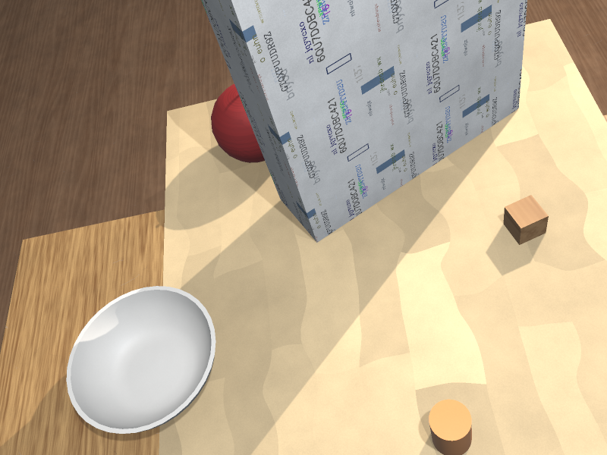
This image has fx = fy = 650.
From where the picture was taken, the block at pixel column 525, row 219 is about 17.5 inches away.
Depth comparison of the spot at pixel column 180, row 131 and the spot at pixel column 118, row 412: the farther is the spot at pixel column 180, row 131.
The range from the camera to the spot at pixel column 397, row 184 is 19.8 inches.
